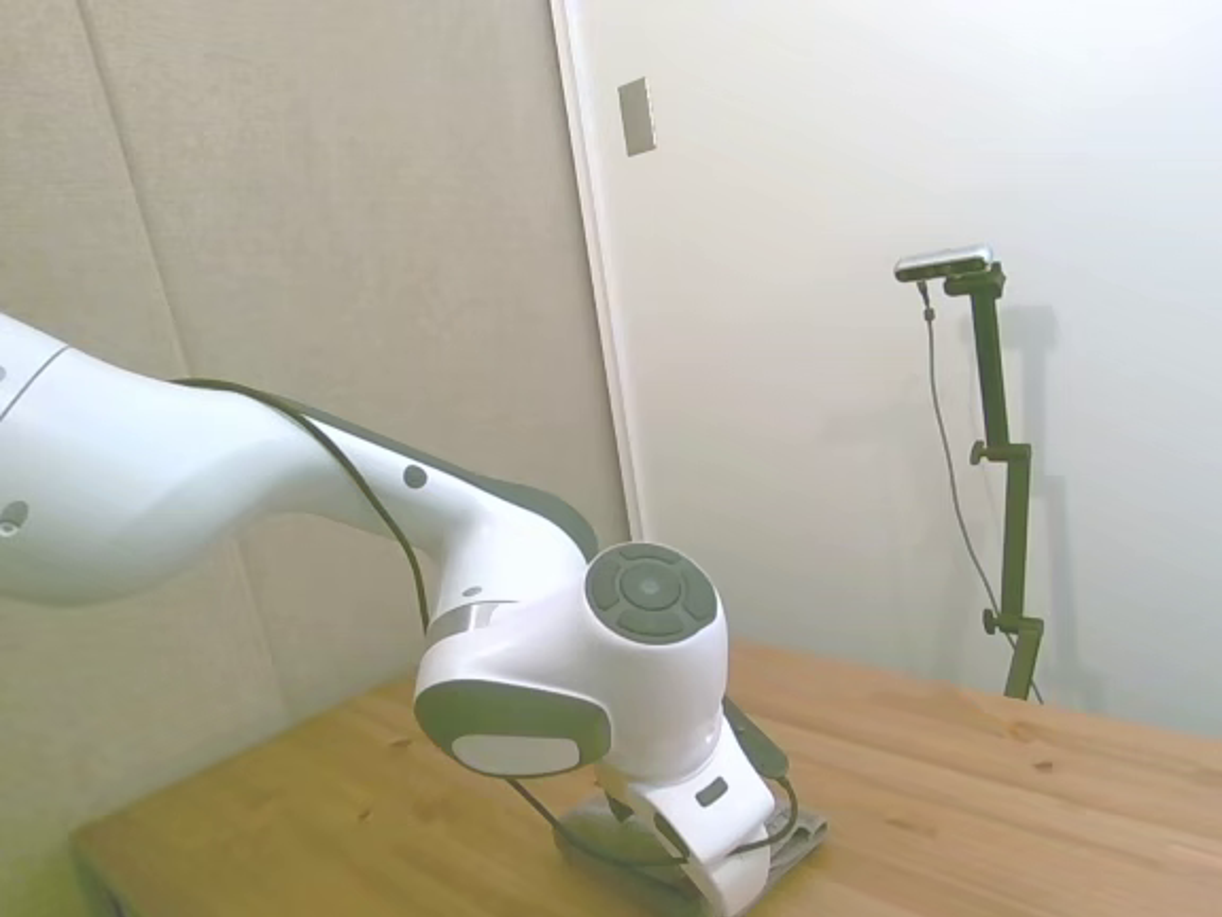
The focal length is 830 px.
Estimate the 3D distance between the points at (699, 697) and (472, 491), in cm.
18.8
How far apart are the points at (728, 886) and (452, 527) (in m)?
0.281
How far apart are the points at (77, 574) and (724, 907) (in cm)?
40.8
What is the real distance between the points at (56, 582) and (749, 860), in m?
0.400
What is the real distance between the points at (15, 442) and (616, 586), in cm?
26.0
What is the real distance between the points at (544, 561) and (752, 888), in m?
0.252
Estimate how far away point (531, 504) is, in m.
0.528
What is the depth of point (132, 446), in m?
0.352
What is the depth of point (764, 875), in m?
0.544
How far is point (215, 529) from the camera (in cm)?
39.0
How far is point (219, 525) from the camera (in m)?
0.391
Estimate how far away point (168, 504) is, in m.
0.360
